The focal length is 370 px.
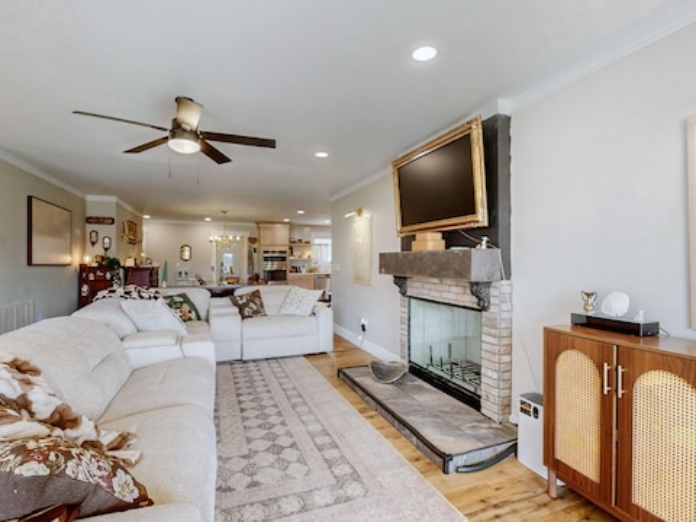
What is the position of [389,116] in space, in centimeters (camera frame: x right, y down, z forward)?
(33, -115, 296)

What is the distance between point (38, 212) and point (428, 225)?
4.95m

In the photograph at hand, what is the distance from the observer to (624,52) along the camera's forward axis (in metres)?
1.99

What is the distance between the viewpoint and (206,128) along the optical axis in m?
3.17

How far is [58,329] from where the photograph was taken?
2.09 metres

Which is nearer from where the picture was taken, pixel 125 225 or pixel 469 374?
pixel 469 374

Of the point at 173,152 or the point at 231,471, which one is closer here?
the point at 231,471

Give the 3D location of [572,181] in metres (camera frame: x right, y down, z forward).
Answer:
(1.37, -0.48, 2.29)

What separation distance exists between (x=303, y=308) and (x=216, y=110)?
2934mm

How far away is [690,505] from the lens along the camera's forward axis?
55.2 inches

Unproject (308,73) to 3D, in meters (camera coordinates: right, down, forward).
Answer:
(-0.25, -1.15, 2.26)

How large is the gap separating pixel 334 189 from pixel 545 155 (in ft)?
12.5

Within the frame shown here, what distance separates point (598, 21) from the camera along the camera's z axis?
5.91ft

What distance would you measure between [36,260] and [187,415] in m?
4.47

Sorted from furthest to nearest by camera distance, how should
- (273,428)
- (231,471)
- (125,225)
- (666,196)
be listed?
(125,225) > (273,428) > (231,471) > (666,196)

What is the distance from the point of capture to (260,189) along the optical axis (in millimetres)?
5897

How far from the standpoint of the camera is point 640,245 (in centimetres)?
193

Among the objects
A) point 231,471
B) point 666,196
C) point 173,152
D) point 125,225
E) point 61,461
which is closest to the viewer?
point 61,461

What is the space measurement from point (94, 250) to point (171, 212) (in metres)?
2.27

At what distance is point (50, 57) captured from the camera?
2.06 meters

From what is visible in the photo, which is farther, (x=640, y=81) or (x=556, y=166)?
(x=556, y=166)

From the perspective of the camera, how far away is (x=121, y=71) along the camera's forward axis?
7.29ft

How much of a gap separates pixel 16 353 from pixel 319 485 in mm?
1621
